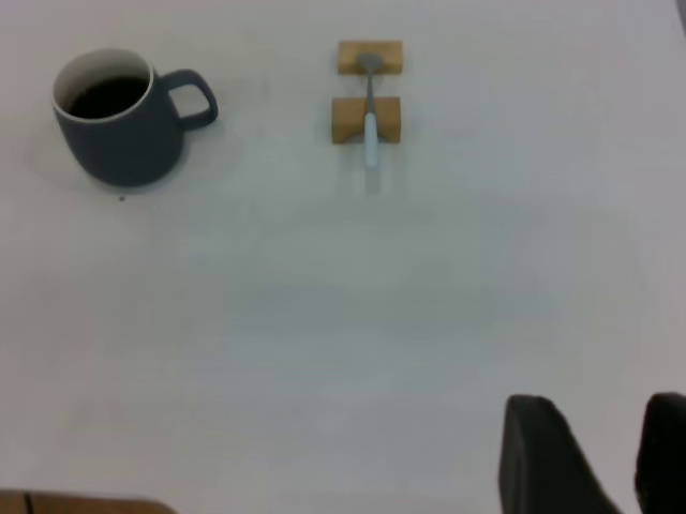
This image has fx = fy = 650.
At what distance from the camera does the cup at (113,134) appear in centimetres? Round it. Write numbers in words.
fifty-one centimetres

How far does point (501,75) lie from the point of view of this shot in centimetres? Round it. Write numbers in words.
sixty-three centimetres

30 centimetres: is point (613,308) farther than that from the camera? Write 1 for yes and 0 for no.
1

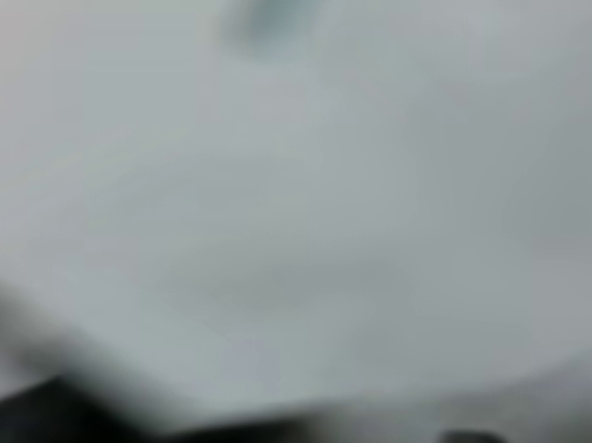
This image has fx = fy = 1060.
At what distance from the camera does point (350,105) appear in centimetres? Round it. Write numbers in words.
forty-four centimetres

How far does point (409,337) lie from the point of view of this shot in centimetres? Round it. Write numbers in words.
fifty-nine centimetres

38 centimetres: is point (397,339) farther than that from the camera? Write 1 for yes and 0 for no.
1

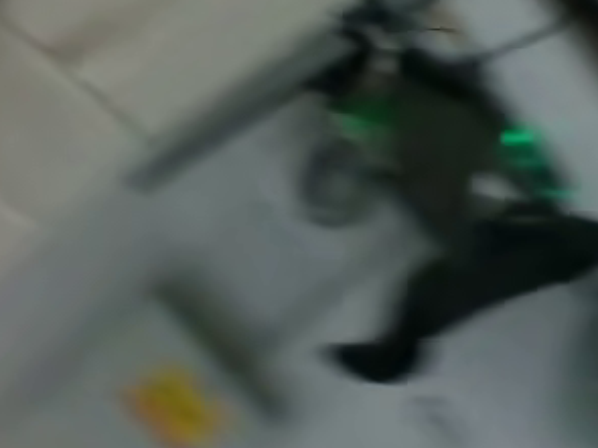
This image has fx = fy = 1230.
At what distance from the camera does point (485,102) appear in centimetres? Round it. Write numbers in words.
one hundred sixty-four centimetres

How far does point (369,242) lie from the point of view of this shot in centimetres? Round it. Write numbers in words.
two hundred ninety-nine centimetres

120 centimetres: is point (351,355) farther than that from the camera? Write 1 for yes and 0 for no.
1

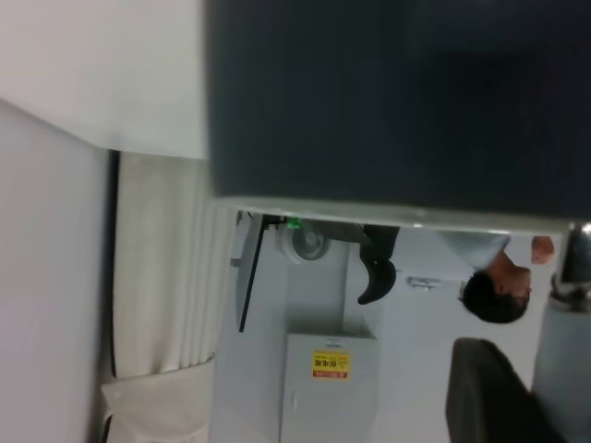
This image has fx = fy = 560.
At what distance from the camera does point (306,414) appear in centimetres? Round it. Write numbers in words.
three hundred centimetres

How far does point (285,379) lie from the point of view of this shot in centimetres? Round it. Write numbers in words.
three hundred centimetres

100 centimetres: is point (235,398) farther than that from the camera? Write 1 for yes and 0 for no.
1

